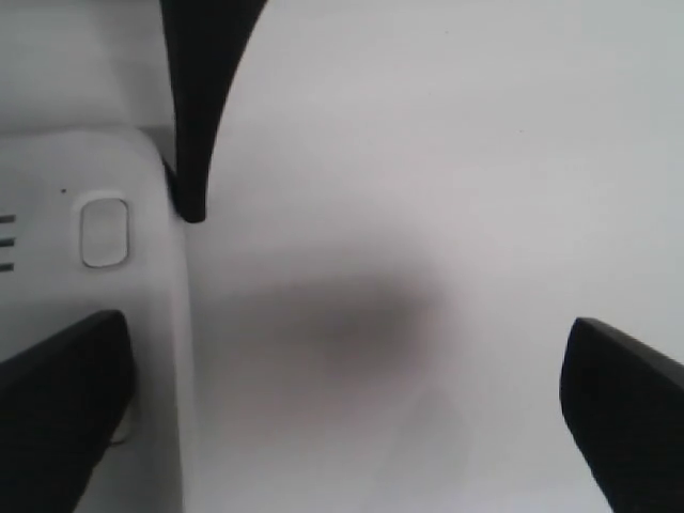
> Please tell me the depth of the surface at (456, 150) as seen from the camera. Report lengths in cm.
Roughly 17.0 cm
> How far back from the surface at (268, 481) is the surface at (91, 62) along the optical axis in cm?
Roughly 2.5 cm
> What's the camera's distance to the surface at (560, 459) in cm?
Roughly 14.7 cm
